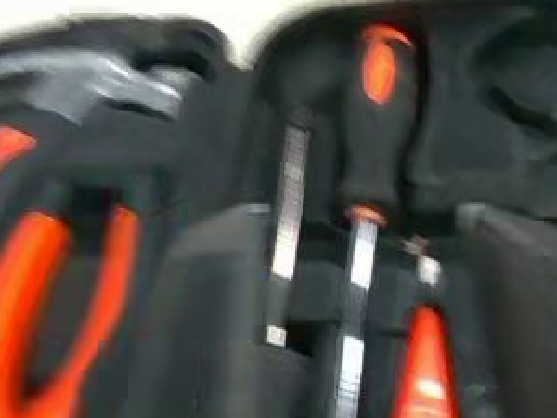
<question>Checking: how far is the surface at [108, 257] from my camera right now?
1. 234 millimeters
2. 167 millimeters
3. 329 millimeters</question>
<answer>1. 234 millimeters</answer>
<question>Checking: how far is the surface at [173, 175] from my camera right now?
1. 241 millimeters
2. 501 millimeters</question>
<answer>1. 241 millimeters</answer>
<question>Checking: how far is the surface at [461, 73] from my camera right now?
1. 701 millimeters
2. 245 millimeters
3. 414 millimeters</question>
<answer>2. 245 millimeters</answer>
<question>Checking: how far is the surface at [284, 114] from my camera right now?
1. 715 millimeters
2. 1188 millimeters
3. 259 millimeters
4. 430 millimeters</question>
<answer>3. 259 millimeters</answer>
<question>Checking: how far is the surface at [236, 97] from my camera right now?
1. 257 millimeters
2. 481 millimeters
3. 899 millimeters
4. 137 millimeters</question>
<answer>1. 257 millimeters</answer>
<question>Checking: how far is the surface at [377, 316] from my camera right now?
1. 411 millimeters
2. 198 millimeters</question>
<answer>2. 198 millimeters</answer>
